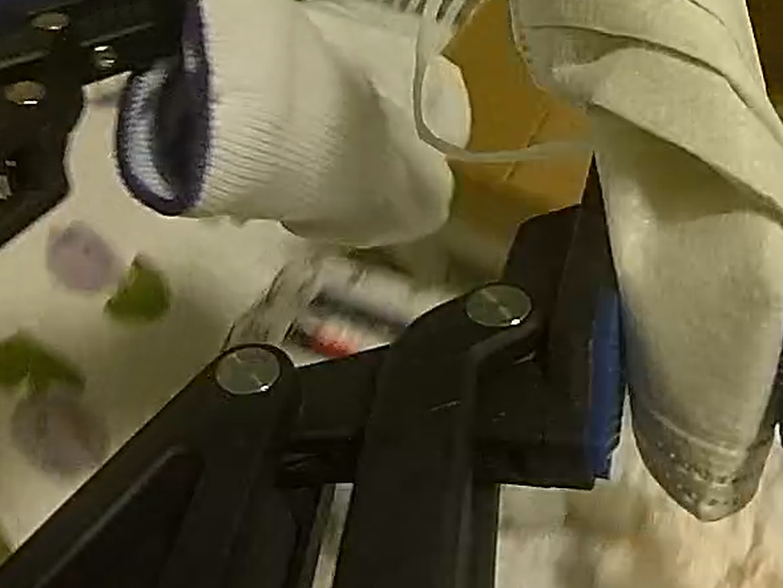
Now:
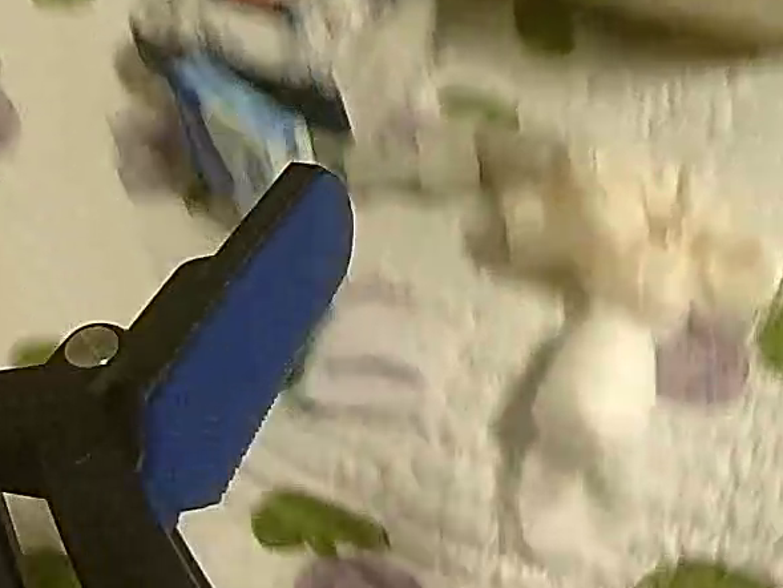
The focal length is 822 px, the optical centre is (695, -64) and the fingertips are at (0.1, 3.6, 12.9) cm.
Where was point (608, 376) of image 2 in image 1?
out of view
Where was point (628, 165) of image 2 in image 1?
[706, 526]
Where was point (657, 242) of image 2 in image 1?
[735, 584]
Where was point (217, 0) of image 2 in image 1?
[301, 347]
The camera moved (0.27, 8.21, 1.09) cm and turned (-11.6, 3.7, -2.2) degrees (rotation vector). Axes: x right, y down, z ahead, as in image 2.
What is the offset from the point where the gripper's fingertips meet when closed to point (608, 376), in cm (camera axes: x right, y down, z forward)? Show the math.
Same point in image 1: out of view, so can't triangulate
Depth by eye ≈ 23.9 cm
Right of the camera ≈ -2.8 cm
Down from the camera ≈ 14.3 cm
Offset = (right, down, depth) - fingertips = (-2.8, 14.3, 23.9) - (0.1, 3.6, 12.9) = (-2.9, 10.7, 11.0) cm
Would the fingertips close on that exact spot? no
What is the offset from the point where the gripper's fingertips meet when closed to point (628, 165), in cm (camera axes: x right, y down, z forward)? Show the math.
Same point in image 1: (706, 526)
Lens distortion: too large to triangulate
Depth by eye ≈ 27.0 cm
Right of the camera ≈ -2.3 cm
Down from the camera ≈ 7.7 cm
Offset = (right, down, depth) - fingertips = (-2.3, 7.7, 27.0) - (0.1, 3.6, 12.9) = (-2.4, 4.1, 14.1) cm
Would the fingertips close on that exact spot? no
